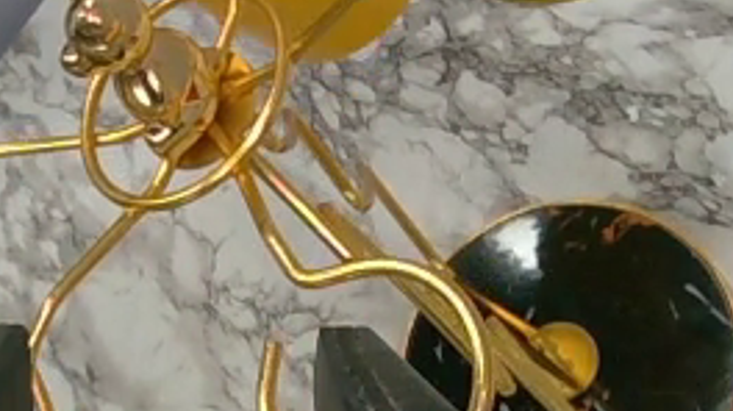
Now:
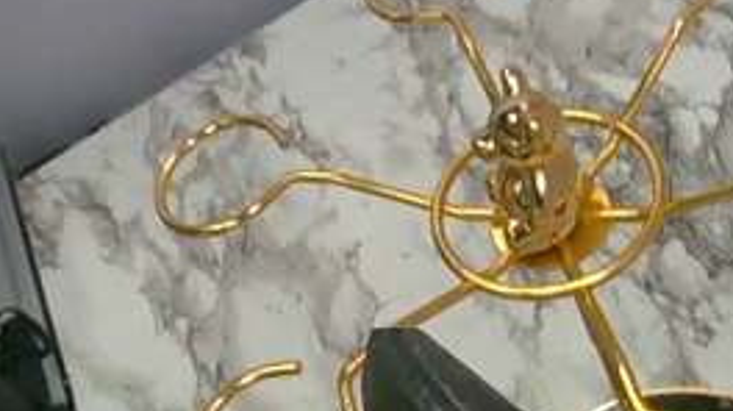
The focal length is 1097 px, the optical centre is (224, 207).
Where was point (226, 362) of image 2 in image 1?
[93, 360]
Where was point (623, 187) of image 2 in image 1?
[401, 40]
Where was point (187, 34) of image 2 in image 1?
out of view
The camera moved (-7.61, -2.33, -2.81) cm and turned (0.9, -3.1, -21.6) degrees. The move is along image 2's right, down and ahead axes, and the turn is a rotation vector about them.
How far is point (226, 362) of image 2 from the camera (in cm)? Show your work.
Match in image 1: (93, 360)
Lens distortion: small
Without the rotation = (93, 360) rotated by (-0.9, 3.1, 21.6) degrees = (101, 328)
Parallax in x = 101 - 226 = -125 px
Pixels from centre = 101 - 224 = -123 px
Depth = (focal length * move right - pixels from centre * move ahead) / parallax = (1097 * (-7.61) - (-123) * (-2.81)) / (-125) = (-8348.17 - 345.63) / (-125) = -8693.8 / (-125) = 69.6 cm
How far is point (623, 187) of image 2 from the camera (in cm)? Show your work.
Match in image 1: (401, 40)
Lens distortion: small
Without the rotation = (401, 40) rotated by (-0.9, 3.1, 21.6) degrees = (507, 144)
Parallax in x = 507 - 623 = -116 px
Pixels from centre = 507 - 224 = 283 px
Depth = (focal length * move right - pixels from centre * move ahead) / parallax = (1097 * (-7.61) - 283 * (-2.81)) / (-116) = (-8348.17 - (-795.23)) / (-116) = -7552.94 / (-116) = 65.1 cm
